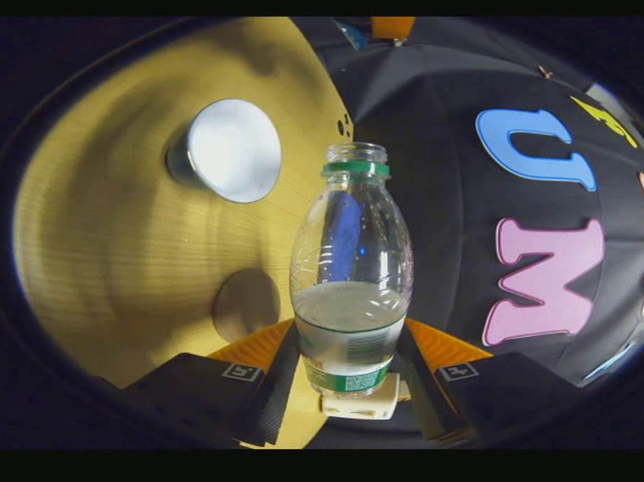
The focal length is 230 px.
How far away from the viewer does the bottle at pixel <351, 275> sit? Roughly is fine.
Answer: 10 cm.
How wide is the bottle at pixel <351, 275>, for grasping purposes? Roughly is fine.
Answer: 6 cm.
